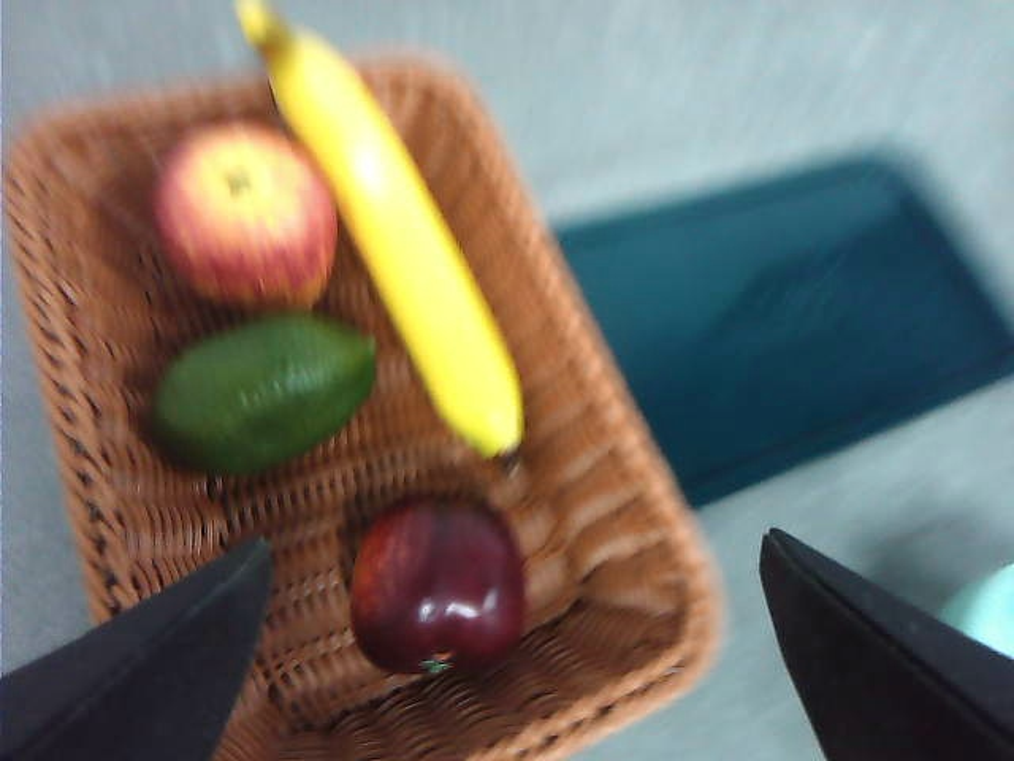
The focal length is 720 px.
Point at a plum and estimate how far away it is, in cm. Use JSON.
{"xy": [439, 582], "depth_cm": 24.3}
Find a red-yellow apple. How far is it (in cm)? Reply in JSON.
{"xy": [247, 214], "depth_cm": 27.1}
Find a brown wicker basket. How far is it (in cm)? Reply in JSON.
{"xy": [70, 413], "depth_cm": 24.7}
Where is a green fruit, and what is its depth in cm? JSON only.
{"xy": [262, 393], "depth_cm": 26.1}
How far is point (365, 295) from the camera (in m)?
0.336
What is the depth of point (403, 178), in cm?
31.2
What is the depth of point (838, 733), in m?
0.099
